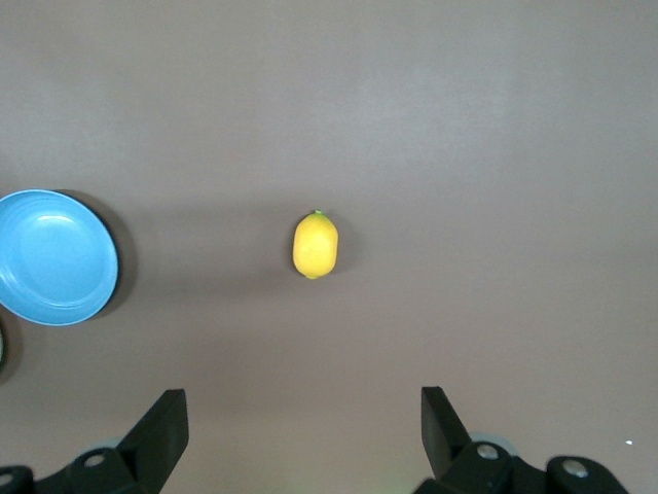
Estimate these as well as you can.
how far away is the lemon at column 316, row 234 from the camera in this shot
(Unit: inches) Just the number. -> 20.2
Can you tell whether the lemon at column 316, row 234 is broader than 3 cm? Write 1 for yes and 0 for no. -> 1
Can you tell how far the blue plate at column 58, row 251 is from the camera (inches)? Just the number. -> 22.4
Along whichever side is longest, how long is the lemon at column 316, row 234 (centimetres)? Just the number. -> 9.0
